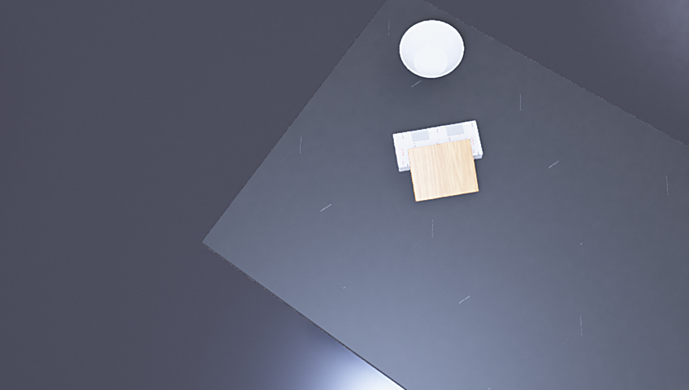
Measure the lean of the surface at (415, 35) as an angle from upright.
26°
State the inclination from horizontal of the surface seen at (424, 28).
65°
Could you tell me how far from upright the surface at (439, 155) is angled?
70°
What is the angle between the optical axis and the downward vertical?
18°
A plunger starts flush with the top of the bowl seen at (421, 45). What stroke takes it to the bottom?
4cm
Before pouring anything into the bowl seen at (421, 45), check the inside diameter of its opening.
9cm
